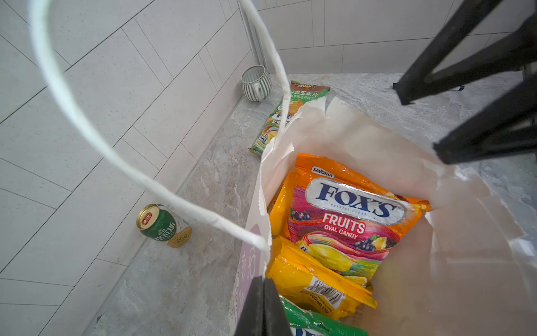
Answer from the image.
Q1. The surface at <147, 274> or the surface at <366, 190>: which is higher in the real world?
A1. The surface at <366, 190>

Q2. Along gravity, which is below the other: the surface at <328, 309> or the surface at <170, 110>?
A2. The surface at <328, 309>

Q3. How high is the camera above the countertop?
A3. 396 mm

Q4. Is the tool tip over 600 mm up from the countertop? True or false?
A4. False

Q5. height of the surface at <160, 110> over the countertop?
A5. 170 mm

